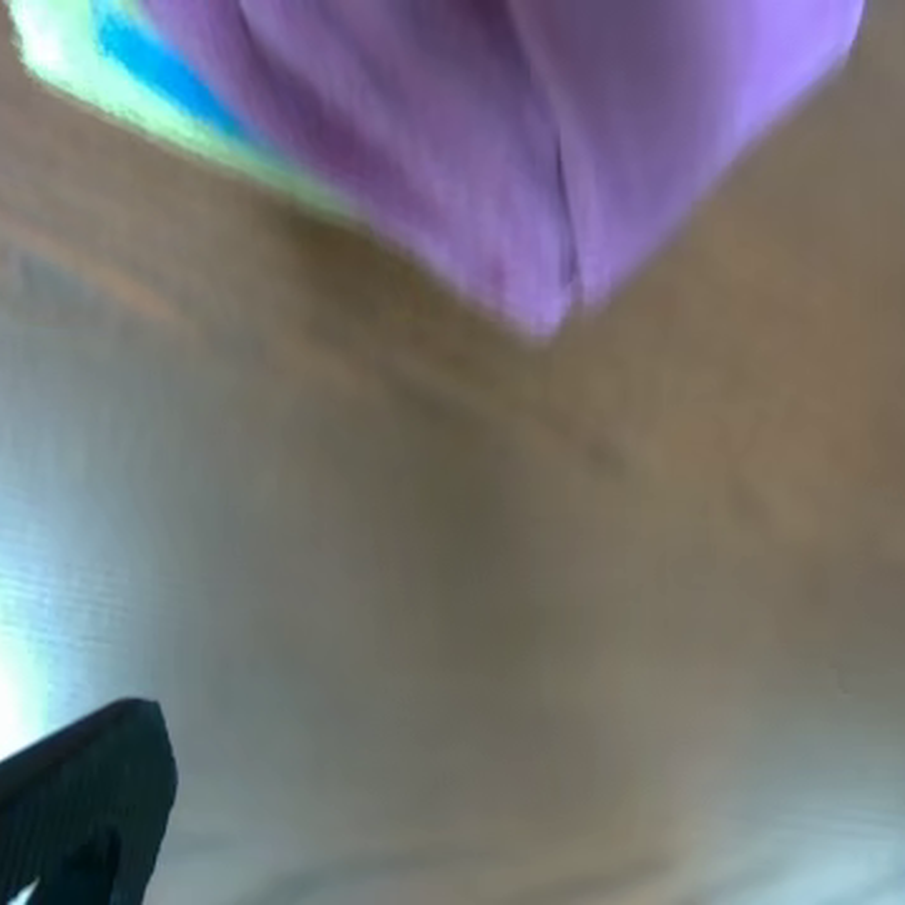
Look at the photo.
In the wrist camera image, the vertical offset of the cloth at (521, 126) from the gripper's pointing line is 2.1 inches up.
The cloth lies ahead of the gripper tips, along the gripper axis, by 6.9 inches.
